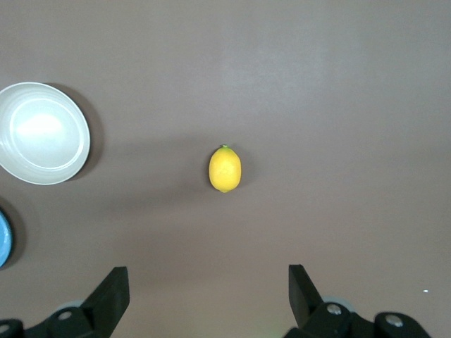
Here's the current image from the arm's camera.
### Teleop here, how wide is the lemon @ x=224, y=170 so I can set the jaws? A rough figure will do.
59 millimetres, roughly.

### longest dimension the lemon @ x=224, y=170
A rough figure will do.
Estimated 91 millimetres.

